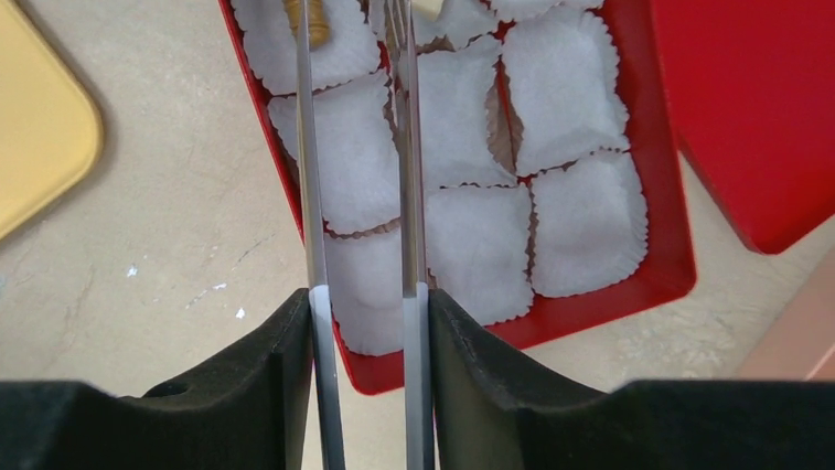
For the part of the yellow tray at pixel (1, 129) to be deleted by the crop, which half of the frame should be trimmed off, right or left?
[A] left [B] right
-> A
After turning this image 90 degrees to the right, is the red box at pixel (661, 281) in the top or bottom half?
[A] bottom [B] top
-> A
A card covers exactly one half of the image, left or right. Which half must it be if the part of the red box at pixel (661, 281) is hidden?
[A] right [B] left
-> A
